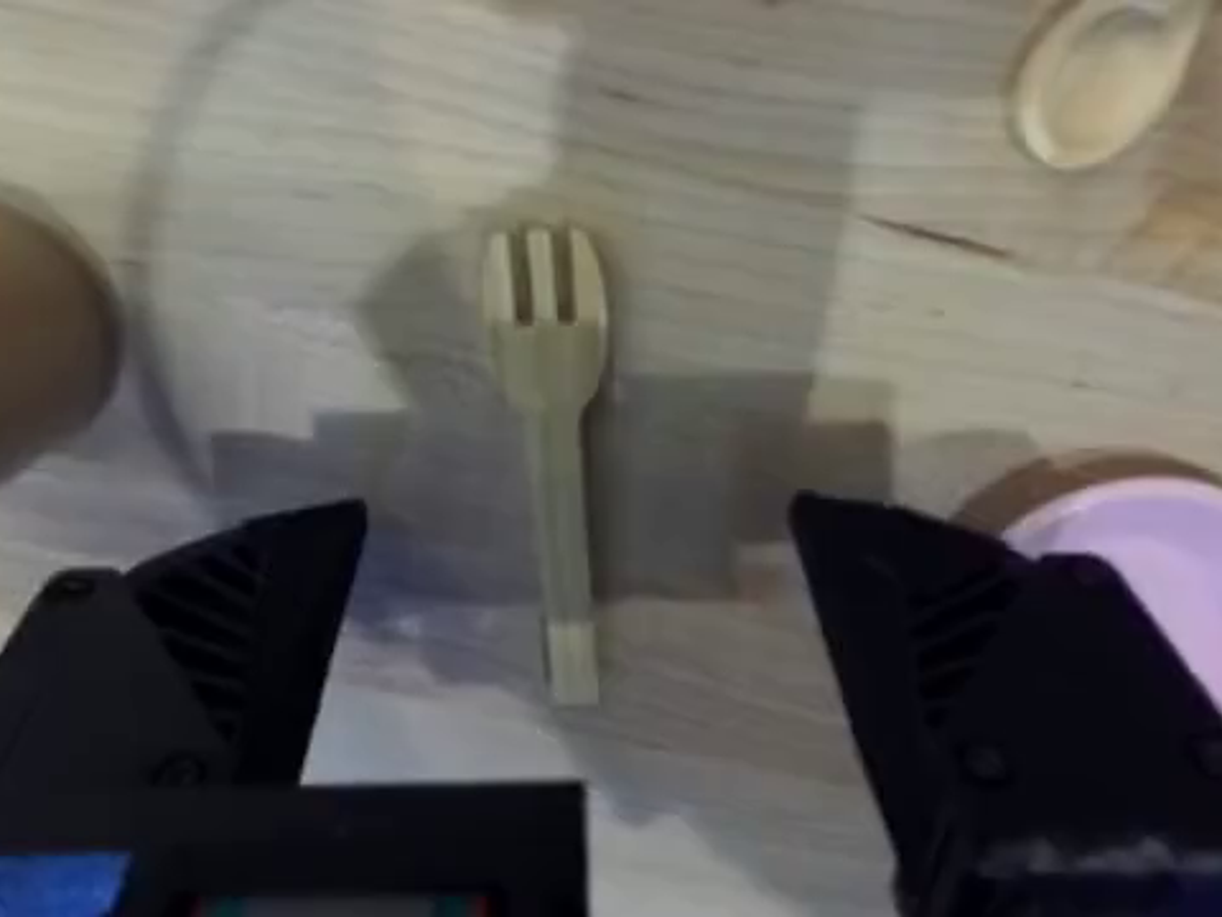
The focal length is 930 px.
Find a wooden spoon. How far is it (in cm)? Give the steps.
Position in the image: (1106, 75)
Endpoints: (1009, 85), (1179, 85)
Span in the image = 1179 - 1009 = 170 px
Real span ≈ 3.0 cm
Depth = focal length * real span / span in the image = 930 * 3.0 / 170 = 16.4 cm
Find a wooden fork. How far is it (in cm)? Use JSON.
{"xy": [553, 421], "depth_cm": 19.6}
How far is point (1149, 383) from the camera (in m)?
0.195
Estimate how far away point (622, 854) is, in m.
0.247
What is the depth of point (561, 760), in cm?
23.6
